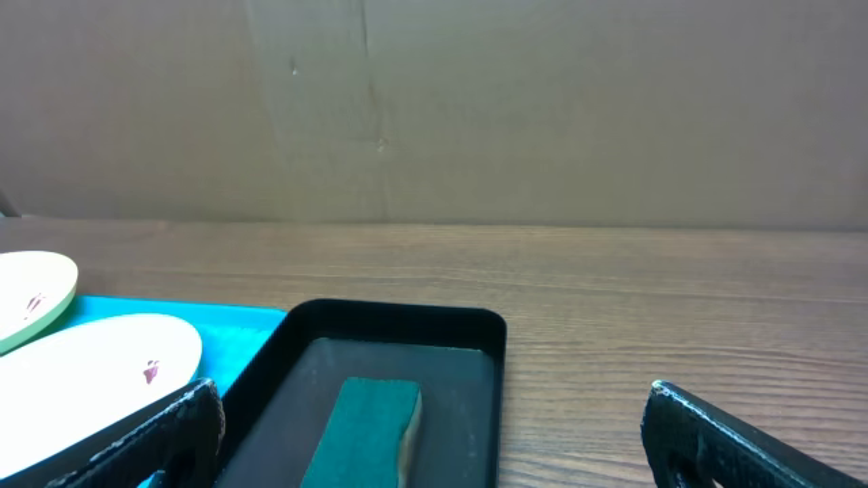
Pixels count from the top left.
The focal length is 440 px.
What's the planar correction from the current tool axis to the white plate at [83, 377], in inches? 11.8in to the left, then 7.5in down
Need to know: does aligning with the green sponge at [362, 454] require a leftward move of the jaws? yes
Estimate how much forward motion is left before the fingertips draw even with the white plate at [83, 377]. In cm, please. around 21.7cm
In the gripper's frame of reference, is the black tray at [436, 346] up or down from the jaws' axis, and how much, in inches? 6.8in down
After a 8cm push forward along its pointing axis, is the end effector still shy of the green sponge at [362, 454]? yes
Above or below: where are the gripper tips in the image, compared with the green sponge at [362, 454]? above
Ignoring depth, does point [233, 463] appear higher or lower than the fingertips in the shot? lower
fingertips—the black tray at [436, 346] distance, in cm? around 29.9cm
